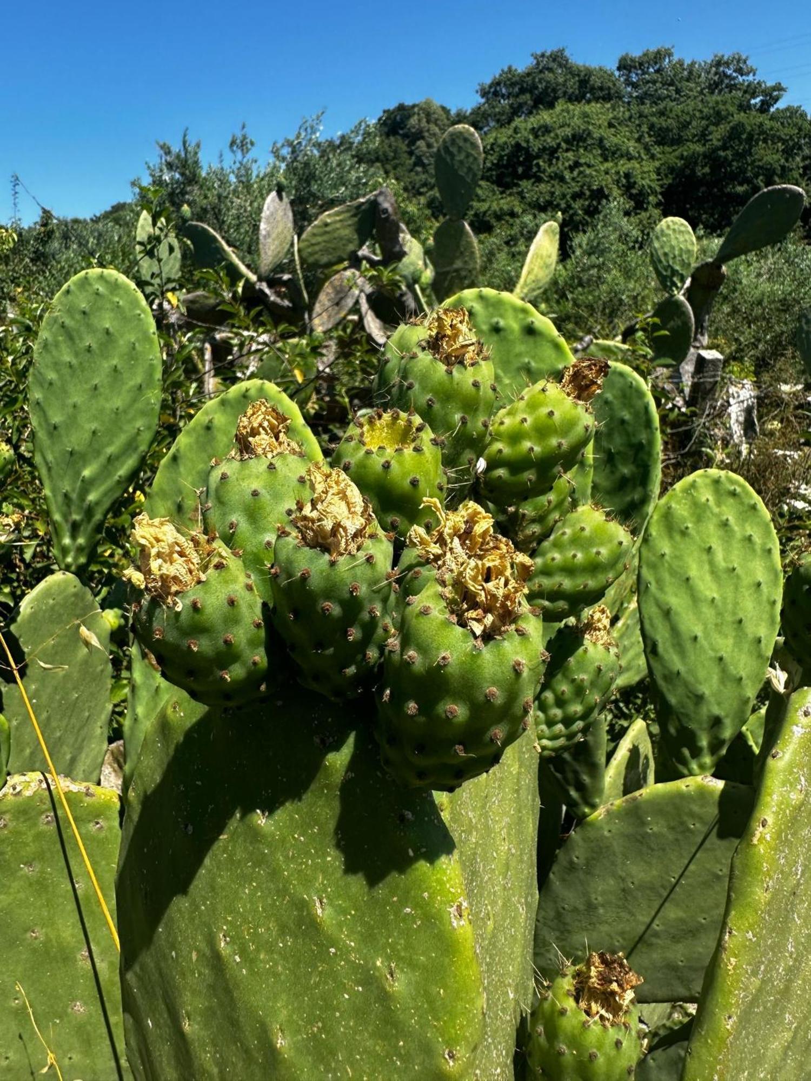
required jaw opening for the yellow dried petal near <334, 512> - 32 mm
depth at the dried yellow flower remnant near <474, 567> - 438 mm
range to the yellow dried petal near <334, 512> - 447 mm
